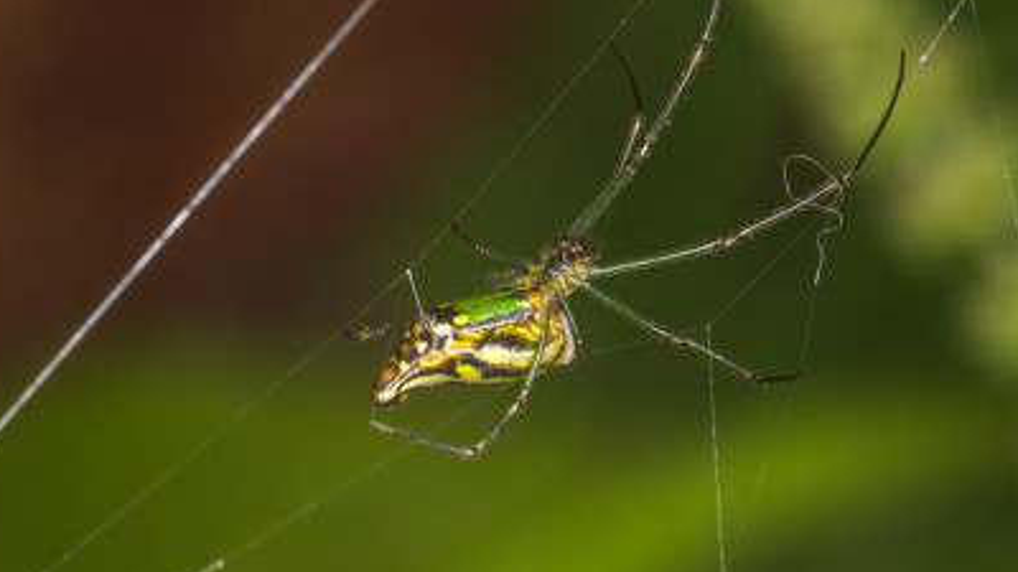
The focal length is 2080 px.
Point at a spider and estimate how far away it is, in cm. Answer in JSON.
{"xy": [571, 270], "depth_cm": 8.4}
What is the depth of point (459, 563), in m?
0.09
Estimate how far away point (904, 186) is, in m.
0.08
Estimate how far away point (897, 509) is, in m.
0.09
